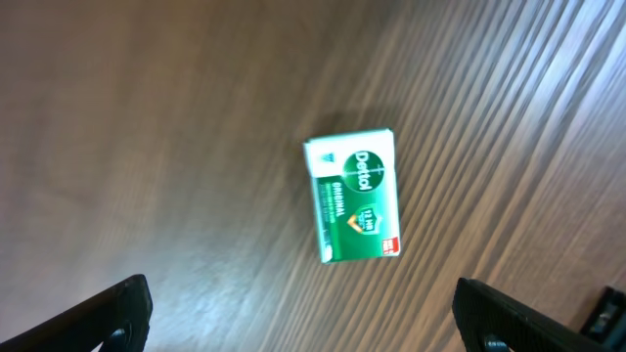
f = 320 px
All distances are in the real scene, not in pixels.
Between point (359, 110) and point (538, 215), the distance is 152 mm.
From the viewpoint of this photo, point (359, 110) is 222 mm away.
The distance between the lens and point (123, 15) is 219 mm.
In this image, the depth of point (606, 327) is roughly 240 mm.
